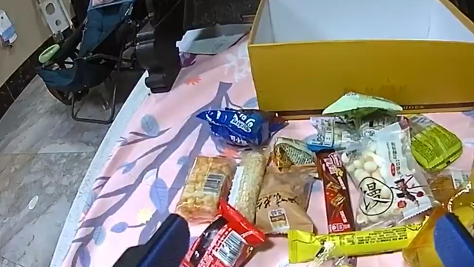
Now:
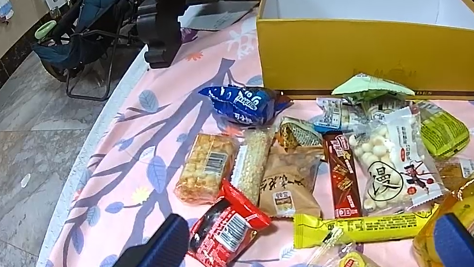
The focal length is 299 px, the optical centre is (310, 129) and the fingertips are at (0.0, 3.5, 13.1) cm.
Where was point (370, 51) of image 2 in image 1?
[361, 70]
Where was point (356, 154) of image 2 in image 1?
[348, 171]
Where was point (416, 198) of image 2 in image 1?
[407, 211]
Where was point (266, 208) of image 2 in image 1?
[262, 226]
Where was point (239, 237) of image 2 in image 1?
[236, 253]
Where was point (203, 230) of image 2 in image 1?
[202, 247]
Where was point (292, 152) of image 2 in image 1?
[286, 172]
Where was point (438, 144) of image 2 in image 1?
[430, 157]
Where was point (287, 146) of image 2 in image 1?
[281, 166]
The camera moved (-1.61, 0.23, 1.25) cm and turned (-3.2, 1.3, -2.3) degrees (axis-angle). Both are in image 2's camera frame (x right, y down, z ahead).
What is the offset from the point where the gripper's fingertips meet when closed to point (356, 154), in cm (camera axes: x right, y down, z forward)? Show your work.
Match in image 1: (348, 171)
Lens distortion: small
Without the rotation = (348, 171) rotated by (3.2, -1.3, 2.3) degrees = (340, 155)
Shift in x = 340 − 356 = -16 px
Pixels from centre = 340 − 310 = 30 px
Depth = (focal length × move right − pixels from centre × move ahead) / shift = (299 × (-1.61) − 30 × 1.25) / (-16) = (-481.39 − 37.5) / (-16) = -518.89 / (-16) = 32.4 cm
Right of the camera = (x − centre x) × depth / focal length = (356 − 310) × 32.4 / 299 = 5.0 cm
Down from the camera = (y − centre y) × depth / focal length = (154 − 129) × 32.4 / 299 = 2.7 cm
From the fingertips = (right, down, depth) − fingertips = (5.0, 2.7, 32.4) − (0.0, 3.5, 13.1) = (5.0, -0.8, 19.3) cm
If I closed now, would that point be between the fingertips? no
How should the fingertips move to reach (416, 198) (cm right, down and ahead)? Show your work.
Match in image 1: (407, 211)
Lens distortion: small
Without the rotation = (407, 211) rotated by (3.2, -1.3, 2.3) degrees = (395, 196)
Shift in x = 395 − 416 = -21 px
Pixels from centre = 395 − 310 = 85 px
Depth = (focal length × move right − pixels from centre × move ahead) / shift = (299 × (-1.61) − 85 × 1.25) / (-21) = (-481.39 − 106.25) / (-21) = -587.64 / (-21) = 28.0 cm
Right of the camera ≈ 10.7 cm
Down from the camera ≈ 6.8 cm
From the fingertips = (right, down, depth) − fingertips = (10.7, 6.8, 28.0) − (0.0, 3.5, 13.1) = (10.7, 3.3, 14.9) cm
If I closed now, would that point be between the fingertips? no
